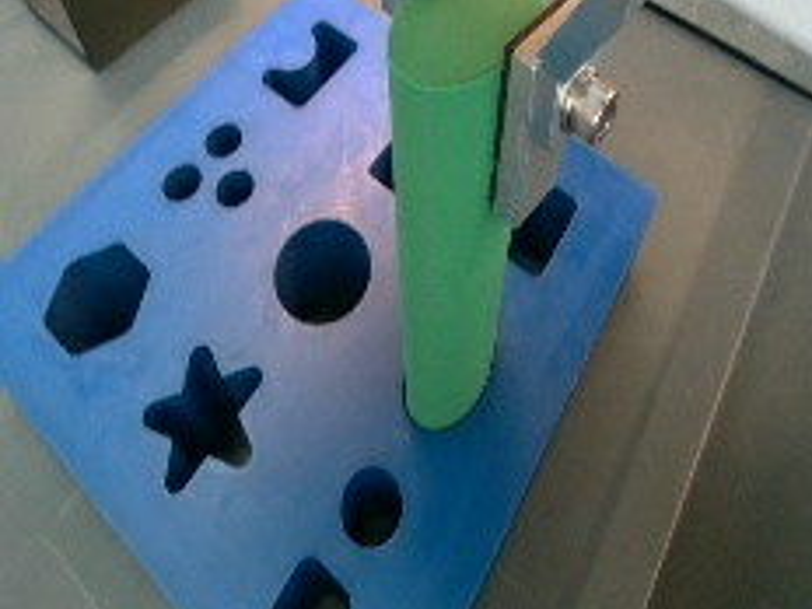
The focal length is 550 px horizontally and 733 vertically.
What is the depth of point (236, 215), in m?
0.258
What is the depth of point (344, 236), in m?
0.264
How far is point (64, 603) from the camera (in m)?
0.230
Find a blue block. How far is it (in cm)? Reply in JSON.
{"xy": [222, 379], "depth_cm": 22.6}
